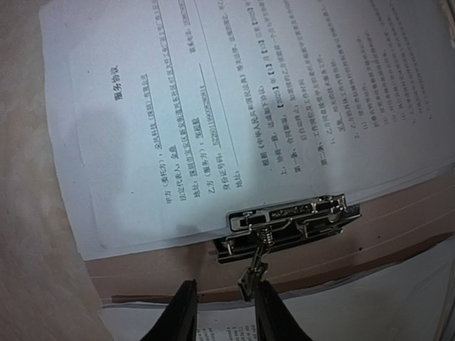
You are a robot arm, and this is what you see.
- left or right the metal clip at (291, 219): right
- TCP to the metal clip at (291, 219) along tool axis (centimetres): 5.4
